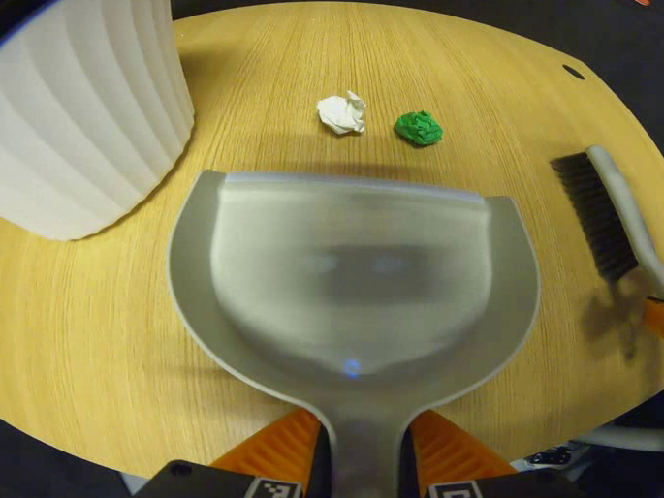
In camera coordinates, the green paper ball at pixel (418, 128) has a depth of 199 mm.
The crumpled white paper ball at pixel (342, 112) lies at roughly 197 mm from the camera.
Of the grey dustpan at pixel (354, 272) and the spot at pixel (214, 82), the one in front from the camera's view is the grey dustpan at pixel (354, 272).
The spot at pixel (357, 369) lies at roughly 149 mm from the camera.
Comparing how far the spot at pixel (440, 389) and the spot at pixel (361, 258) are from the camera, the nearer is the spot at pixel (440, 389).
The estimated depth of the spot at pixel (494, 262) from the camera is 172 mm.
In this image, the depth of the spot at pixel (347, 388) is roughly 133 mm.
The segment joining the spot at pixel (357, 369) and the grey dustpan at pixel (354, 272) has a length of 61 mm.
